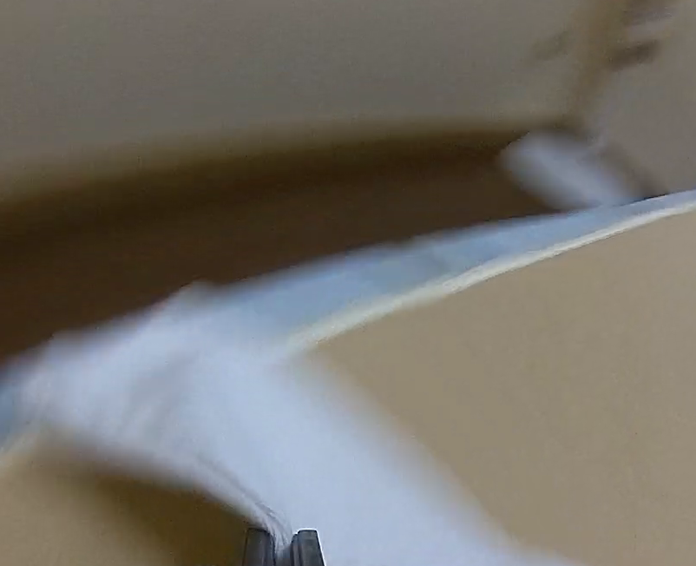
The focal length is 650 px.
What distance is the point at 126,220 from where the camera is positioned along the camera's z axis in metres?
1.429

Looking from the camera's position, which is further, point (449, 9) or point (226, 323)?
point (449, 9)

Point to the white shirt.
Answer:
(219, 381)

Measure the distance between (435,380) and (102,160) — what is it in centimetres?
116.3

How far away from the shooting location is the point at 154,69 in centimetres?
122.0

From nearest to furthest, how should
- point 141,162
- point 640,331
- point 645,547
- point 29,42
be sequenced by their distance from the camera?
point 645,547
point 640,331
point 29,42
point 141,162

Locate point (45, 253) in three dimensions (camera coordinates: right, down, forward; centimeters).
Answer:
(-65.9, -8.1, 131.9)

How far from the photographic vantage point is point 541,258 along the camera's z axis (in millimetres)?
458

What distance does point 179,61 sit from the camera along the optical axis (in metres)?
1.240

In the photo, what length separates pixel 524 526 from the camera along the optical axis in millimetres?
270

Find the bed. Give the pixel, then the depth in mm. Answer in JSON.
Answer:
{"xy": [649, 414], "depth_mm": 363}

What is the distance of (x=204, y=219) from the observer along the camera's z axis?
150.7 centimetres

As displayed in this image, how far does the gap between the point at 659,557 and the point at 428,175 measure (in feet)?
5.338

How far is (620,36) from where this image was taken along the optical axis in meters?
1.709

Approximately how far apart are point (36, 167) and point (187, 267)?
1.279 ft

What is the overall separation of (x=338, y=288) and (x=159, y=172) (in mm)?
1156

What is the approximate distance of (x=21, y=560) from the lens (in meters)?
0.191

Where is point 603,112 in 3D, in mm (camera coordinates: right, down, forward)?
(814, -565, 1916)
